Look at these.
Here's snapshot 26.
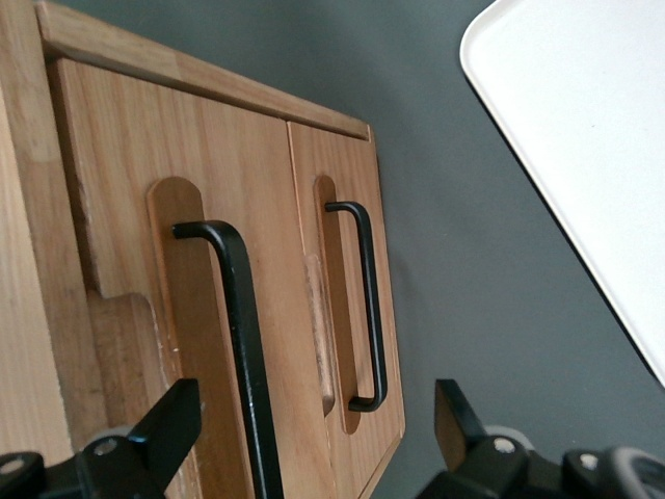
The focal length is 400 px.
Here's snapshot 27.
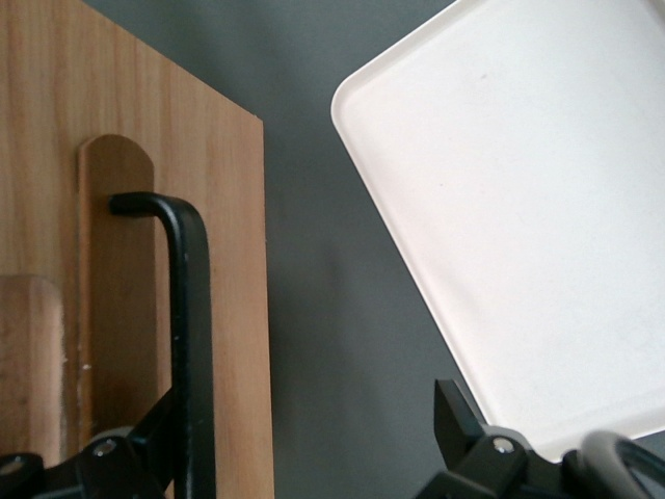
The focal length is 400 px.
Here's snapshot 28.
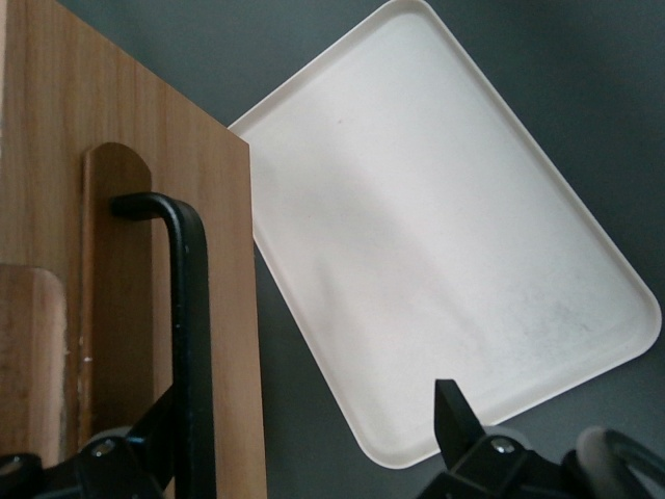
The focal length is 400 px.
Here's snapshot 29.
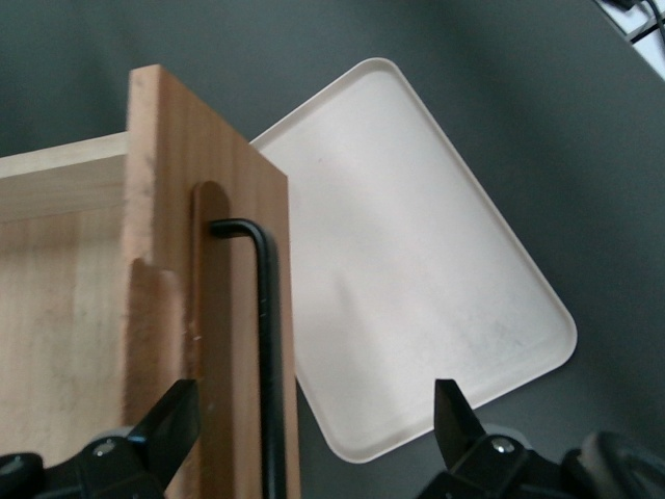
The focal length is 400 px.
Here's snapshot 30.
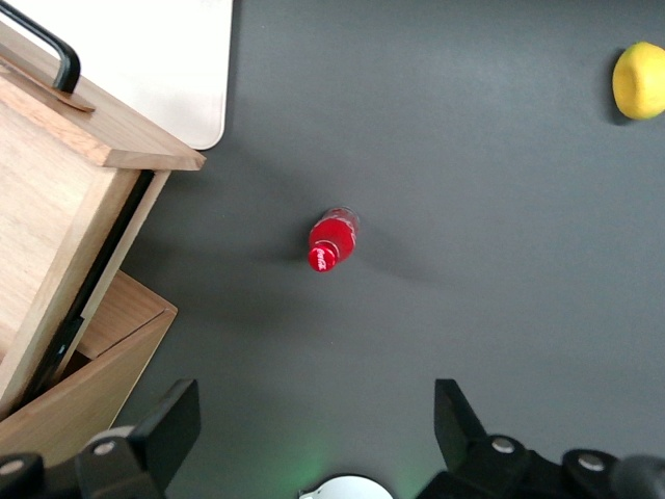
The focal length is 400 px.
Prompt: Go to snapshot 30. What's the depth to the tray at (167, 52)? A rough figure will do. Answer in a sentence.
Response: The distance from the camera to the tray at (167, 52) comes out to 533 mm.

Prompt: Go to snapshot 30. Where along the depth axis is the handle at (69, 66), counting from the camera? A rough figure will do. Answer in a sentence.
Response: The handle at (69, 66) lies at roughly 286 mm from the camera.

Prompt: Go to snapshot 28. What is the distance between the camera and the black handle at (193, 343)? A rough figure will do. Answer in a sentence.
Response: Relative to the camera, the black handle at (193, 343) sits at a depth of 125 mm.

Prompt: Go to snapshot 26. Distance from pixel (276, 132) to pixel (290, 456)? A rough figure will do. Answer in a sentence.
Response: The straight-line distance between pixel (290, 456) and pixel (276, 132) is 210 mm.

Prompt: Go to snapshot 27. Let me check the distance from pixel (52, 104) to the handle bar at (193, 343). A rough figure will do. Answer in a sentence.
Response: The distance of pixel (52, 104) from the handle bar at (193, 343) is about 100 mm.

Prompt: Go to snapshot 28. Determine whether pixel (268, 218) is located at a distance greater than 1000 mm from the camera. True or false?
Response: False

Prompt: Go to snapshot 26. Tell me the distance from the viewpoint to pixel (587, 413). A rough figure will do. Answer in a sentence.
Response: The camera depth at pixel (587, 413) is 372 mm.

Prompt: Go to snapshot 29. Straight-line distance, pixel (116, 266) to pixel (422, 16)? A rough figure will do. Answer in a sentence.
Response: Pixel (116, 266) and pixel (422, 16) sit about 420 mm from each other.

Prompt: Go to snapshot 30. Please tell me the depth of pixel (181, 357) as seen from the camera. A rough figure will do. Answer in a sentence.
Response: The camera sees pixel (181, 357) at a depth of 651 mm.

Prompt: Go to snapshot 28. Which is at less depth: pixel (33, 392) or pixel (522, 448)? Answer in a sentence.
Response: Comparing pixel (33, 392) with pixel (522, 448), the nearer to the camera is pixel (522, 448).

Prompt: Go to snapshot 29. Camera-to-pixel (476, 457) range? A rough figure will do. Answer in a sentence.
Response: The range from the camera to pixel (476, 457) is 91 mm.

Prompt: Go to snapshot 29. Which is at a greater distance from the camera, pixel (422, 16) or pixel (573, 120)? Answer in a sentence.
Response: As for pixel (422, 16) and pixel (573, 120), the farther away is pixel (422, 16).

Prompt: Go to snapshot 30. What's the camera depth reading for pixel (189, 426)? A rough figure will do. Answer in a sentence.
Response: From where the picture was taken, pixel (189, 426) is about 134 mm away.

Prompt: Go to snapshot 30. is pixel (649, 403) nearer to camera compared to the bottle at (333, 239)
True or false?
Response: False

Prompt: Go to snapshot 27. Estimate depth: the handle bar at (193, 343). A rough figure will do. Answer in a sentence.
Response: The range from the camera to the handle bar at (193, 343) is 123 mm.

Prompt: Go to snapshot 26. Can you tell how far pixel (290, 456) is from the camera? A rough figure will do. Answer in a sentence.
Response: The distance from the camera to pixel (290, 456) comes out to 256 mm.

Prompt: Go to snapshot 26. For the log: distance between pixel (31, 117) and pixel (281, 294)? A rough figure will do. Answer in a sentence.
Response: Pixel (281, 294) lies at a distance from pixel (31, 117) of about 159 mm.

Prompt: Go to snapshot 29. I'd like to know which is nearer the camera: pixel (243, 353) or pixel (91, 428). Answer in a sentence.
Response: The nearer to the camera, of pixel (243, 353) and pixel (91, 428), is pixel (243, 353).

